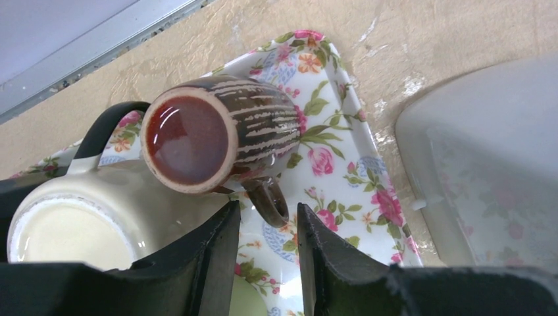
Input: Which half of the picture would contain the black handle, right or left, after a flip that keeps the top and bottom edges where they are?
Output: right
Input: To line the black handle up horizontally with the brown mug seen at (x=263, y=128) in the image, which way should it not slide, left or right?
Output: left
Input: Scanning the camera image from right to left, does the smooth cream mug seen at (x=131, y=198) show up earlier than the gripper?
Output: no
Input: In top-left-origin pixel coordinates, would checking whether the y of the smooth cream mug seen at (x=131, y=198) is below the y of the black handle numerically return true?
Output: no
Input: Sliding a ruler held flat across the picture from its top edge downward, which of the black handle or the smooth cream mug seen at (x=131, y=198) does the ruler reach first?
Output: the black handle
